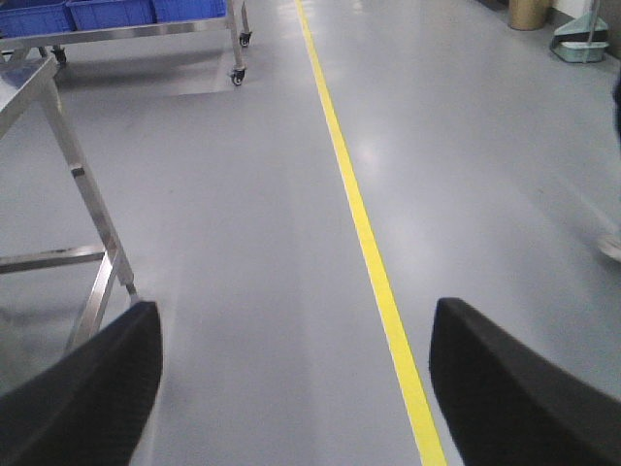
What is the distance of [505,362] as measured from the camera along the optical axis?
0.285 ft

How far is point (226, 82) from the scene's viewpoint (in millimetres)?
2998

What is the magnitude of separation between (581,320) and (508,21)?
275.4 cm

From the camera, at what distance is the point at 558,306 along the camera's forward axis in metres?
1.382

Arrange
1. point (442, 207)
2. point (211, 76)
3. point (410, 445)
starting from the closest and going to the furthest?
point (410, 445)
point (442, 207)
point (211, 76)

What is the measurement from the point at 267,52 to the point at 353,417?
276.6cm

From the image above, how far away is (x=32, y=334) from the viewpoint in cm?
146.2

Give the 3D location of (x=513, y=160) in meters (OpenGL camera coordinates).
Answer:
(0.899, 0.214, -2.016)

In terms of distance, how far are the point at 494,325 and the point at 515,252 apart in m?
1.621

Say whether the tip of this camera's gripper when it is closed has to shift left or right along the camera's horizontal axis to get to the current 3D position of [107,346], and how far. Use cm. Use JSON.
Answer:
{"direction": "left", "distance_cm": 3.7}

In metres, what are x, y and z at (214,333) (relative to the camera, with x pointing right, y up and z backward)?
(-0.244, -0.356, -1.404)

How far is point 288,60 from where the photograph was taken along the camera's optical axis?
10.554ft

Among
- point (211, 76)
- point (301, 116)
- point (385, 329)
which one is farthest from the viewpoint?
point (211, 76)

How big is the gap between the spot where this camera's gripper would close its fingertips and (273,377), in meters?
1.221

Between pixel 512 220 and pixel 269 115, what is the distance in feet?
4.491

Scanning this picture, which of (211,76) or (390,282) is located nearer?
(390,282)

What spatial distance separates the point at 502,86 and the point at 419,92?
437mm

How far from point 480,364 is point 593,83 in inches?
118.04

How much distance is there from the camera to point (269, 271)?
5.230ft

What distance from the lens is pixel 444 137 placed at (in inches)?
87.61

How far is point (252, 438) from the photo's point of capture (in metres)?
1.141

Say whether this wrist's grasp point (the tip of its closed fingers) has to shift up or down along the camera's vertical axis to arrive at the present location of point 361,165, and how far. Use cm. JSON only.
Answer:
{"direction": "up", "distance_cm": 23.1}

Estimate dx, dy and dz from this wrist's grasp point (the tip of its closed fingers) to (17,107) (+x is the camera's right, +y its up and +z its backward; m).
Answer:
(-0.560, 0.239, -0.845)

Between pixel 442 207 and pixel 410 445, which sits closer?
pixel 410 445

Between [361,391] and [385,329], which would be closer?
[361,391]

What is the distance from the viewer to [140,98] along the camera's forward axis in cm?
288.1

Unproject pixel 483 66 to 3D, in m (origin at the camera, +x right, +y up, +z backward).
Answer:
(1.098, 0.862, -2.863)
